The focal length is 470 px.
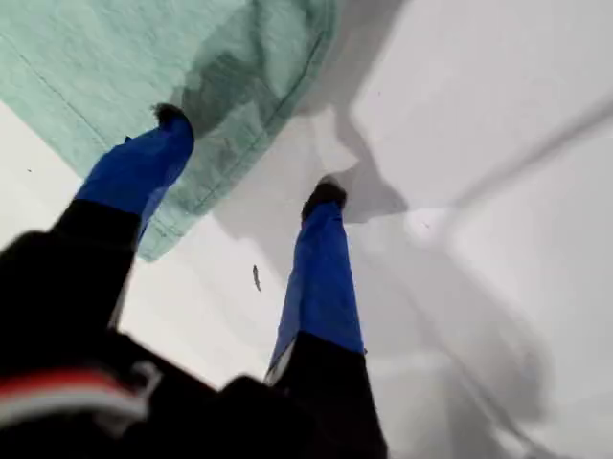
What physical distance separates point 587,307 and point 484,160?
5.5 centimetres

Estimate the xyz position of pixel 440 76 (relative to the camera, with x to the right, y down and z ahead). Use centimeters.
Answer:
(3.6, -4.0, 12.4)

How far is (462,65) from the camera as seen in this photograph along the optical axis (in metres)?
0.120

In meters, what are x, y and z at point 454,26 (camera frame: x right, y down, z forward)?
(0.037, -0.050, 0.117)

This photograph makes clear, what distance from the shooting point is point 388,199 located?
14.9cm

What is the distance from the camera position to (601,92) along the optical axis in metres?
0.111

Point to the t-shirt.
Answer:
(115, 58)

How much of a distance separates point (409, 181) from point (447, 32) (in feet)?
0.140

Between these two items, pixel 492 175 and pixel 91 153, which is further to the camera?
pixel 91 153

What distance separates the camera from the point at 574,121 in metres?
0.116

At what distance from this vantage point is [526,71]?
115 mm

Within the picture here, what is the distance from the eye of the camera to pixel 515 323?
0.153 m

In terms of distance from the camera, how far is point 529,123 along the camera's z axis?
4.76 inches

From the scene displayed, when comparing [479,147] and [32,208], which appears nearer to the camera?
[479,147]

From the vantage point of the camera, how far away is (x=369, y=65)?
0.130 meters

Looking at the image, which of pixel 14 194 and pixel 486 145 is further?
pixel 14 194

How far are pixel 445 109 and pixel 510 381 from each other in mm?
100

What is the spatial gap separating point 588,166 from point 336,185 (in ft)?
0.230
